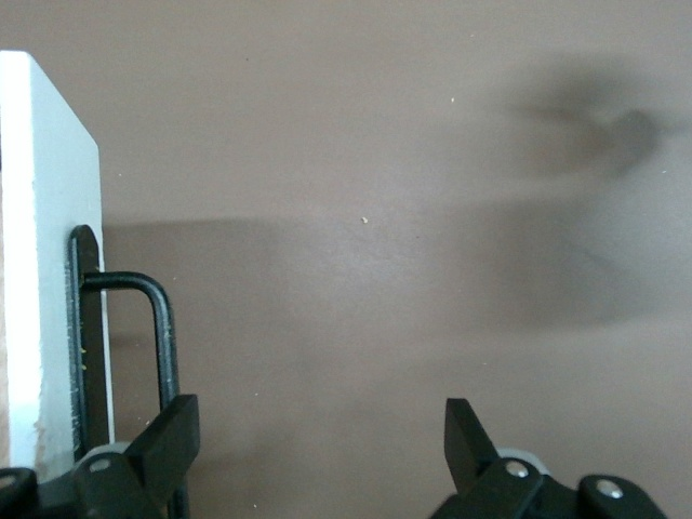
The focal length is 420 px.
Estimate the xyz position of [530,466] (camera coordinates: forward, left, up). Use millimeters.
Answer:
(105, -46, -51)

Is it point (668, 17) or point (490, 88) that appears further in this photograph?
point (668, 17)

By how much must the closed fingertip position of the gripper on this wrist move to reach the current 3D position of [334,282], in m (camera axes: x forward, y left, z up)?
(0.183, 0.002, 0.047)

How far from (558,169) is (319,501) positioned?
1.219ft

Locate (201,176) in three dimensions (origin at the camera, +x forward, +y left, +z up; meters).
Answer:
(0.335, 0.118, 0.070)

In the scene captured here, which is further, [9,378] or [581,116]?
[581,116]

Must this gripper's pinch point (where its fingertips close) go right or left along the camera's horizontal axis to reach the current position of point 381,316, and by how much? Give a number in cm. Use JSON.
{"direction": "right", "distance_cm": 3.7}

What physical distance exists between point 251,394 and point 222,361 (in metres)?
0.033

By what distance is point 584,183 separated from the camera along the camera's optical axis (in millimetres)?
418

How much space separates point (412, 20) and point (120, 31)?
0.846ft

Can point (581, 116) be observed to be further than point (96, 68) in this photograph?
Yes

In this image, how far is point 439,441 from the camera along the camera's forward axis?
1.140 feet

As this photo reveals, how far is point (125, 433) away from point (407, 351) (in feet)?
0.724

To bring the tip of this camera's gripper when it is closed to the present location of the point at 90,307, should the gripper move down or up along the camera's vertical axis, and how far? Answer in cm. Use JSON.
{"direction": "up", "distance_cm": 4.7}

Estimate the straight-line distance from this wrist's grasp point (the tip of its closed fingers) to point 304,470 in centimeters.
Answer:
18.6

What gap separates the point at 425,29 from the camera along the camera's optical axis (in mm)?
401

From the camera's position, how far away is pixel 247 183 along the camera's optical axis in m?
0.342

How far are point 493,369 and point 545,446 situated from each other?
0.273 feet

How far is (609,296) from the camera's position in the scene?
1.330ft

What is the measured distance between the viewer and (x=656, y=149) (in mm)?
445

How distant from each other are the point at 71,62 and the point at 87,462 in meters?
0.336

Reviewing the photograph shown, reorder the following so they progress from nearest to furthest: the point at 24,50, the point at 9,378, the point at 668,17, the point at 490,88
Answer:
the point at 9,378 < the point at 24,50 < the point at 490,88 < the point at 668,17

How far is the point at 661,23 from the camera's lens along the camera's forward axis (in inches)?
18.56

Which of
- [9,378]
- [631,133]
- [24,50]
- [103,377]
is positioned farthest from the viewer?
[631,133]

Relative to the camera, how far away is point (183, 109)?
339 mm

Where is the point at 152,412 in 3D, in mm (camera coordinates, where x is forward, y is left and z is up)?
(304, 143, -108)

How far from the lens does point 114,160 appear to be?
321mm
